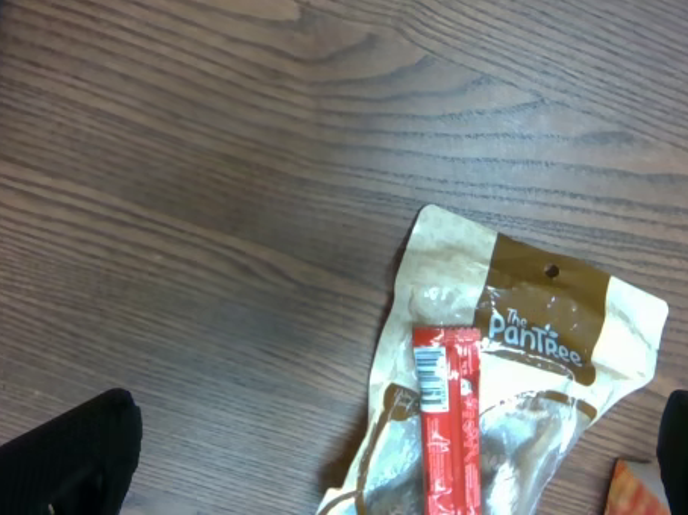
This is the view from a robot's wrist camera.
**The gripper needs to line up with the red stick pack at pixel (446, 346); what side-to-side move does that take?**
right by 0.027 m

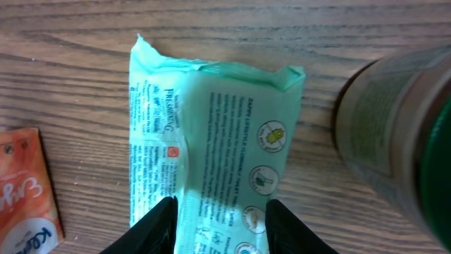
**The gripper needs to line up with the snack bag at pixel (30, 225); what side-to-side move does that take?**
left by 0.106 m

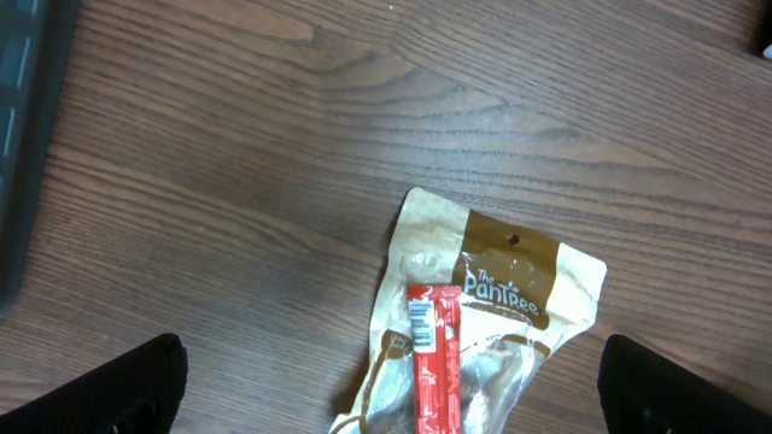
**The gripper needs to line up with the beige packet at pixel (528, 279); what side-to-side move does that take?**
right by 0.094 m

